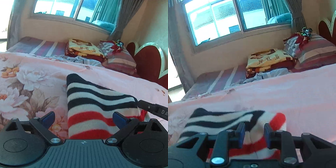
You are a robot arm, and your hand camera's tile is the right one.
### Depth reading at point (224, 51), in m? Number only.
1.77

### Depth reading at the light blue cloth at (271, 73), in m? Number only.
0.92

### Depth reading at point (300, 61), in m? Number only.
1.11

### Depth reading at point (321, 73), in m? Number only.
0.36

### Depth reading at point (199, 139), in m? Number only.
0.08

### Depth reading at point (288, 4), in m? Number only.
1.41

